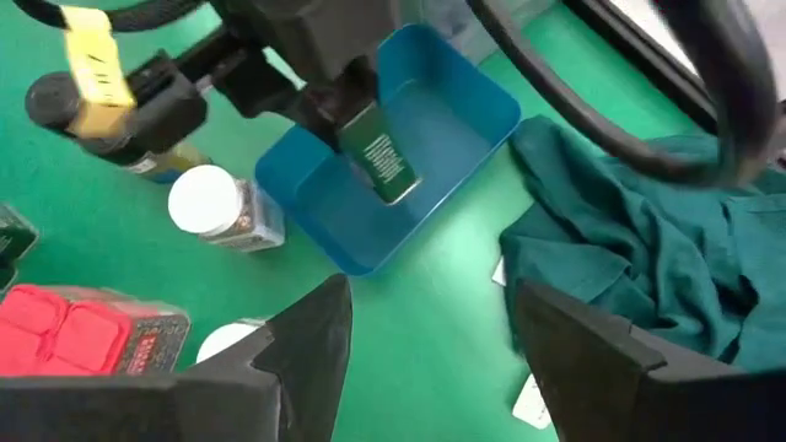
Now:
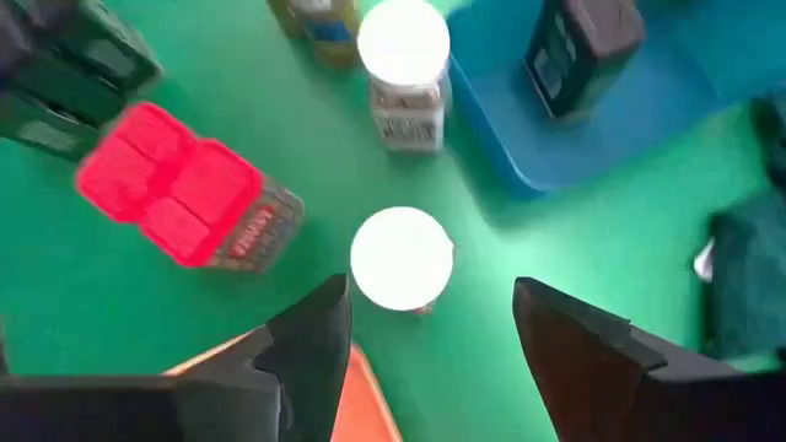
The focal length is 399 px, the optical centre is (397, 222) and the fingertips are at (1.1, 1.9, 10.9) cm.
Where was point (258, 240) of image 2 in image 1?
[149, 361]
